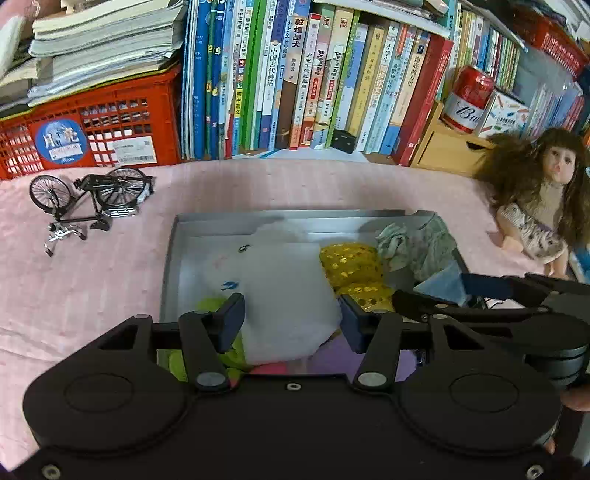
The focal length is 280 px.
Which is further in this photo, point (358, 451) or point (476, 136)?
point (476, 136)

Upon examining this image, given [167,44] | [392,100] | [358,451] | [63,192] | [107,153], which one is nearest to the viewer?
[358,451]

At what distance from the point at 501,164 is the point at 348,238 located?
1.130 feet

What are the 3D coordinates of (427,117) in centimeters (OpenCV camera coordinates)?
(20.6, -17.6, 36.1)

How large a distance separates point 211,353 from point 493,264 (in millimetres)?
388

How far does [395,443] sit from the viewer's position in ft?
0.126

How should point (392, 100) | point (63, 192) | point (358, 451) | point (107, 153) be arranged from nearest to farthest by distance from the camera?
point (358, 451) → point (63, 192) → point (107, 153) → point (392, 100)

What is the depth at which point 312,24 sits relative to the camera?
26.6cm

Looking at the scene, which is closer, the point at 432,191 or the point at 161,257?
the point at 161,257

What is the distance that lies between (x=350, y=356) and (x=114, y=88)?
346 millimetres

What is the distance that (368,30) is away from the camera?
290 millimetres

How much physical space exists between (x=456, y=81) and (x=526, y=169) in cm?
18.2

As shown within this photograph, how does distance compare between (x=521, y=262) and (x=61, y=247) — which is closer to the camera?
(x=61, y=247)

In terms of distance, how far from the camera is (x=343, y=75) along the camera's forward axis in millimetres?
336

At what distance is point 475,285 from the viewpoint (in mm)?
193

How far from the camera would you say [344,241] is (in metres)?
0.292

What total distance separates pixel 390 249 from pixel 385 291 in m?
0.048

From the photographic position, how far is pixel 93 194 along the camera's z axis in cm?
26.7

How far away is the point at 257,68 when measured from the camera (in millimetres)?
299

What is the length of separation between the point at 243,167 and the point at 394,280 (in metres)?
0.238

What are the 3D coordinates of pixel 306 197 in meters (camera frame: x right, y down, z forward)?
(0.017, -0.044, 0.341)

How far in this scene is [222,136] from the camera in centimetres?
34.8

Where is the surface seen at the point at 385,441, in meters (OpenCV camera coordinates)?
(0.018, 0.040, 0.039)
